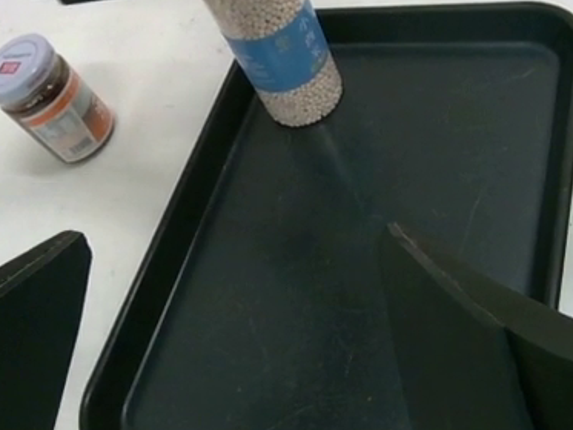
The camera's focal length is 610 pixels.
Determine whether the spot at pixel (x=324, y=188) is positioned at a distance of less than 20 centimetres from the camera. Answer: No.
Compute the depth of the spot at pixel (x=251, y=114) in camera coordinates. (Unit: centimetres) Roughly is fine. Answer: About 45 centimetres.
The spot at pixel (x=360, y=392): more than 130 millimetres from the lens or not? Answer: Yes.
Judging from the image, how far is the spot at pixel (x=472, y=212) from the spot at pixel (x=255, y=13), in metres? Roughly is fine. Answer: About 0.17 metres.
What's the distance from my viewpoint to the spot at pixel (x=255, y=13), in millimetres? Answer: About 340 millimetres.
